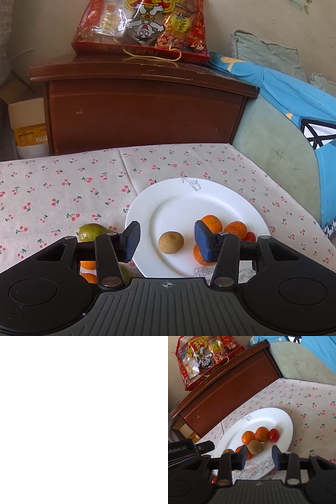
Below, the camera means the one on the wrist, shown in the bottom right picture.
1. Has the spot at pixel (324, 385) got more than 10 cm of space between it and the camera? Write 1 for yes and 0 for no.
1
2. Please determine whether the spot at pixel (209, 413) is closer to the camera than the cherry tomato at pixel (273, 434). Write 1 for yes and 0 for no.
0
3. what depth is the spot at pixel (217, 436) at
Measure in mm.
I'd estimate 380 mm.
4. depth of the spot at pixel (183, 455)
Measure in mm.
I'd estimate 117 mm.
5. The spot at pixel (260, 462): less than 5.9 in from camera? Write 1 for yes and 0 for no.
0
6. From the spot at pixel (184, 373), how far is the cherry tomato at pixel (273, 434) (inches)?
approx 25.1 in
